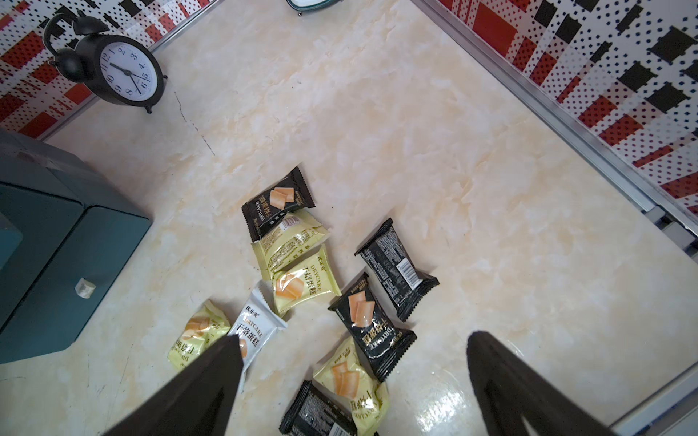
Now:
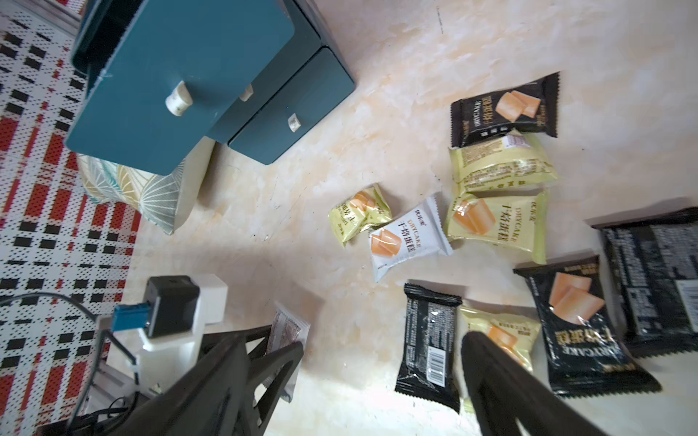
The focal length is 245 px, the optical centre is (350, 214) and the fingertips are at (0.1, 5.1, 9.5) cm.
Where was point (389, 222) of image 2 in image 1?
[229, 331]
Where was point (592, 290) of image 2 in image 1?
[367, 298]
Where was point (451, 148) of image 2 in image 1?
[253, 242]
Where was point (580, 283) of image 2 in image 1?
[361, 297]
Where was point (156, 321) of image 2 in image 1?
out of view
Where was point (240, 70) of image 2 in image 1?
out of view
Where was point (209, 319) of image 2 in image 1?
out of view
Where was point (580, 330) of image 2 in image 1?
[372, 328]
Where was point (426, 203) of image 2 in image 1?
[253, 295]
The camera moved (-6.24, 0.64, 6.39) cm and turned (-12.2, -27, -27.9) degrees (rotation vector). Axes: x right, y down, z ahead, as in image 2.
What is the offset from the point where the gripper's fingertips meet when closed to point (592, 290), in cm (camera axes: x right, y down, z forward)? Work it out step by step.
In image 1: (367, 298)
Lens distortion: small
Without the rotation = (367, 298) rotated by (12.2, 27, 27.9) degrees = (453, 277)
Shift in x = 453 - 592 = -139 px
Pixels from centre = 453 - 350 = 103 px
Depth = (focal length * move right - pixels from centre * move ahead) / shift = (245 * (-6.24) - 103 * 6.39) / (-139) = (-1528.8 - 658.17) / (-139) = -2186.97 / (-139) = 15.7 cm
Right of the camera: about 15.6 cm
Down from the camera: about 4.6 cm
From the fingertips = (right, down, depth) - fingertips = (15.6, 4.6, 15.7) - (0.1, 5.1, 9.5) = (15.5, -0.5, 6.2) cm
Is that point where the fingertips would close? no
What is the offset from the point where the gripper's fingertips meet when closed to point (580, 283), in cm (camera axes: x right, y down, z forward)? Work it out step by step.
In image 1: (361, 297)
Lens distortion: small
Without the rotation = (361, 297) rotated by (12.2, 27, 27.9) degrees = (448, 273)
Shift in x = 448 - 580 = -132 px
Pixels from centre = 448 - 350 = 98 px
Depth = (focal length * move right - pixels from centre * move ahead) / shift = (245 * (-6.24) - 98 * 6.39) / (-132) = (-1528.8 - 626.22) / (-132) = -2155.02 / (-132) = 16.3 cm
Right of the camera: about 15.4 cm
Down from the camera: about 4.3 cm
From the fingertips = (right, down, depth) - fingertips = (15.4, 4.3, 16.3) - (0.1, 5.1, 9.5) = (15.3, -0.8, 6.8) cm
Is that point where the fingertips would close? no
